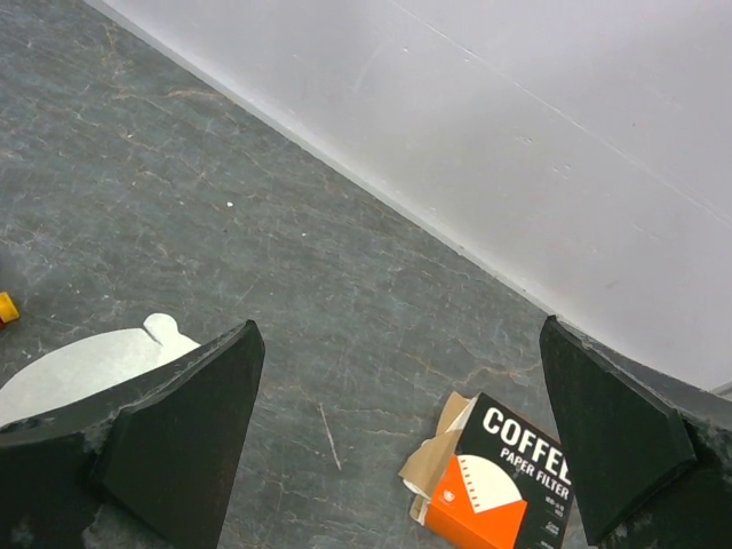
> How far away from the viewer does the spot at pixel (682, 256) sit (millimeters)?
about 536 millimeters
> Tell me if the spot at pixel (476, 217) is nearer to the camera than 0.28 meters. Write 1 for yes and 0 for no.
0
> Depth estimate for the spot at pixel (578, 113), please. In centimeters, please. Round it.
about 51 centimeters
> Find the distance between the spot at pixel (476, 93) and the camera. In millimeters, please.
about 555 millimeters
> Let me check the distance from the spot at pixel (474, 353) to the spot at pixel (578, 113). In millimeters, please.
about 298 millimeters
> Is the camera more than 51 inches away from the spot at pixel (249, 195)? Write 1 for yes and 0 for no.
0
